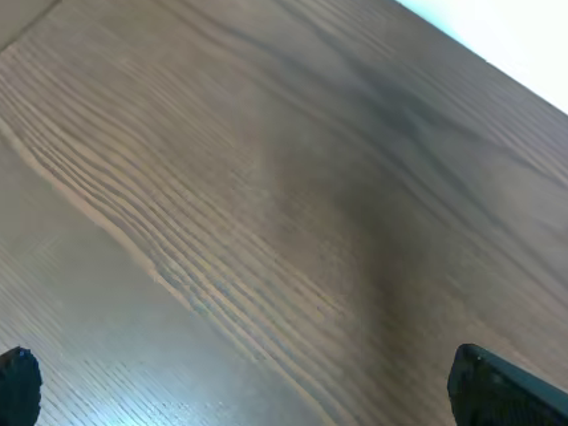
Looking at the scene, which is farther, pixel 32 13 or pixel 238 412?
pixel 32 13

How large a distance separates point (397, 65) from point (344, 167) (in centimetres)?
12.1

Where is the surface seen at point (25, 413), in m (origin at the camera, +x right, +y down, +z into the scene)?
(-0.054, 0.042, 0.084)

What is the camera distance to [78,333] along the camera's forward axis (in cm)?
32.7

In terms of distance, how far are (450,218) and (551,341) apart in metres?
0.12

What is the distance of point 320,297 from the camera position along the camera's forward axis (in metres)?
0.36

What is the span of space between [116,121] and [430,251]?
0.30m

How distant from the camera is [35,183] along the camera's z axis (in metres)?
0.36

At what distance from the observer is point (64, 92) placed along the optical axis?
15.10 inches

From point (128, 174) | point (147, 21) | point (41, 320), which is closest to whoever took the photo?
point (41, 320)

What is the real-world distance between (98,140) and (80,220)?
0.252 feet

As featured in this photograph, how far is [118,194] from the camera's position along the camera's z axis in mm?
362

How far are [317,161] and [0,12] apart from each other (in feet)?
1.07

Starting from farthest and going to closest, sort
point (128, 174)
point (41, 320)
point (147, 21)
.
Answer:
1. point (147, 21)
2. point (128, 174)
3. point (41, 320)

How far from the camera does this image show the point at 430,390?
0.35m

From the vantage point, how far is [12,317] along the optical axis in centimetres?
32.4

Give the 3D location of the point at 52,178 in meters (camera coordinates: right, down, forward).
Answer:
(-0.204, -0.031, 0.359)

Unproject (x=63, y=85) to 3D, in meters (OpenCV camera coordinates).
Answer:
(-0.208, -0.121, 0.385)

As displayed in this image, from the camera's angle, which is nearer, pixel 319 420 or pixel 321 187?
pixel 319 420

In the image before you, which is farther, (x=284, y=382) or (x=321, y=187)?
(x=321, y=187)

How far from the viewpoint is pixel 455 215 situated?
39.2 cm

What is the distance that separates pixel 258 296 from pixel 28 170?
0.23m

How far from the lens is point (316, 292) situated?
1.177ft
